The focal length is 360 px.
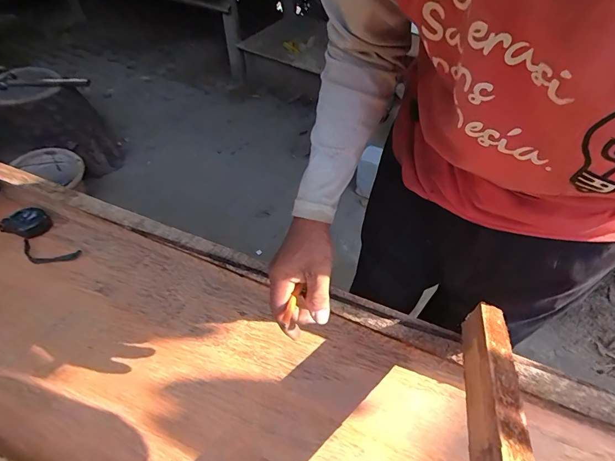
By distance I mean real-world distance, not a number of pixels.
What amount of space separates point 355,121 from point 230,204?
1414mm

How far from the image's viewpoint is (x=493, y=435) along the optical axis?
1.098 ft

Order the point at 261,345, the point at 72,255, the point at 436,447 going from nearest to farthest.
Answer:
the point at 436,447 → the point at 261,345 → the point at 72,255

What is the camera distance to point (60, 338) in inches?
23.59

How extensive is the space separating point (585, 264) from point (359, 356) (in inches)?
13.57

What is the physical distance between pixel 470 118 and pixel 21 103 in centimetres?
160.7

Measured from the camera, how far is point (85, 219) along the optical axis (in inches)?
28.37

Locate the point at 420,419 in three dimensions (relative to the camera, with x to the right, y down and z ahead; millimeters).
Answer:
(168, 278, 500)

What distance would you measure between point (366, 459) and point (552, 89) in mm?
483

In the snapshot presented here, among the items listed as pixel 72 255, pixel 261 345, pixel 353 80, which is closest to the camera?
pixel 353 80

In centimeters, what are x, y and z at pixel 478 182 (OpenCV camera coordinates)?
(19.4, -5.4, 38.6)

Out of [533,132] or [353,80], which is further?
[353,80]

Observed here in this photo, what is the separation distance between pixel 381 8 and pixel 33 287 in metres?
0.692

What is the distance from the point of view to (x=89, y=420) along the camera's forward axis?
0.537 m

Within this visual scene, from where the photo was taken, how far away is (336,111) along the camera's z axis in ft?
1.398

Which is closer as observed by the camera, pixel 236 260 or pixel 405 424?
pixel 405 424

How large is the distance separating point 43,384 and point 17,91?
128.2 centimetres

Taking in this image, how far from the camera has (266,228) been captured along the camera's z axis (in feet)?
5.995

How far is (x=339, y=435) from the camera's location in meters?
0.491

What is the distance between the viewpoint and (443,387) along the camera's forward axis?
0.529 m

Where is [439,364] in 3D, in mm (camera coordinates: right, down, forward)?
(210, 212, 537)

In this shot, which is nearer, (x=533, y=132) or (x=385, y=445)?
(x=533, y=132)

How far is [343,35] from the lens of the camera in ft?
1.312
